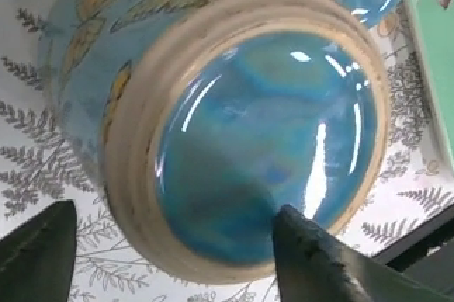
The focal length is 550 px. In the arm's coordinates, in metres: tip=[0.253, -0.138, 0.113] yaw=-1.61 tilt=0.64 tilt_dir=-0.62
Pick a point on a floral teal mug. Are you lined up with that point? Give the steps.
Floral teal mug: at (215, 94)
Where the gripper would land if it went straight down: (172, 213)
Gap right in the image: about 0.007 m
Gap up in the image: about 0.036 m
Image right, in the arm's axes = (cos(yaw), sin(yaw)) = (cos(-1.61), sin(-1.61)) = (-0.039, -0.999)
Image up, in the arm's axes = (-sin(yaw), cos(yaw)) = (0.999, -0.039)
Move = gap right * image right + gap up * image up = 0.007 * (-0.039, -0.999) + 0.036 * (0.999, -0.039) = (0.036, -0.008) m
New position = tip + move = (0.253, -0.138) + (0.036, -0.008) = (0.289, -0.146) m
Length of the move = sqrt(0.036^2 + (-0.008)^2) = 0.037 m
Lined up (within 0.02 m)? 0.037 >= 0.02, so no
